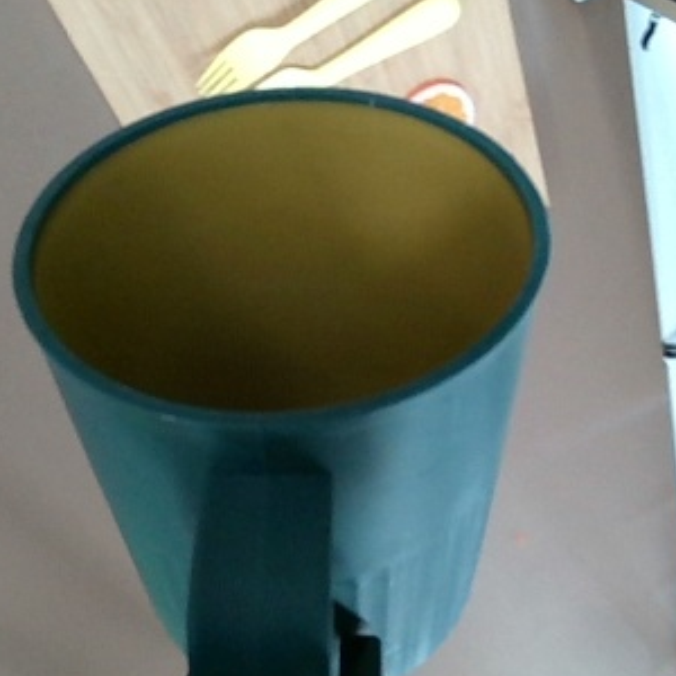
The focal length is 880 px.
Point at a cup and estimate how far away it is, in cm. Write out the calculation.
Location: (278, 287)
Opposite edges: (213, 99), (445, 635)
Size in pixels = √((445 − 213)² + (635 − 99)²) = 584 px
Real size ≈ 10.7 cm
Distance from the camera = focal length × real size ÷ size in pixels = 880 × 10.7 ÷ 584 = 16.1 cm
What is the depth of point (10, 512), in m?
0.652
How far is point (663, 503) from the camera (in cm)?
101.1
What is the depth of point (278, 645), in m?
0.103
